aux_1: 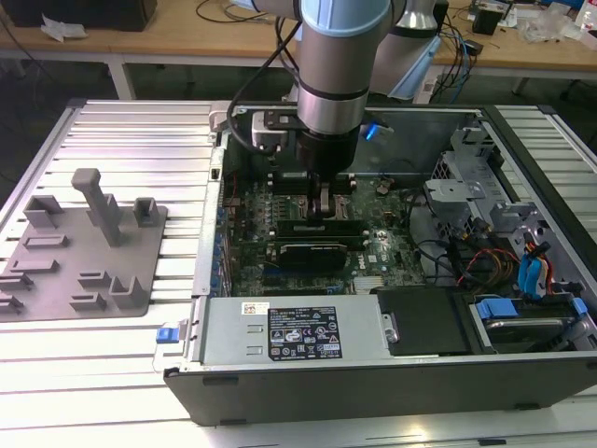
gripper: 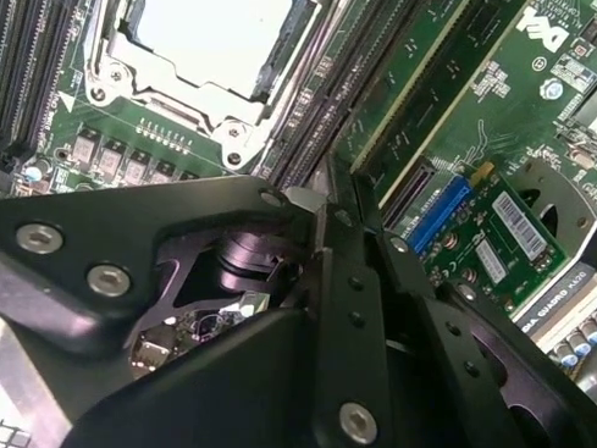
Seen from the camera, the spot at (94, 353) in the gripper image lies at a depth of 70 mm.
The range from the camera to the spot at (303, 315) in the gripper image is 89 mm.
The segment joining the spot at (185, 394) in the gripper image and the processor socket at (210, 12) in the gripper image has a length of 132 mm.
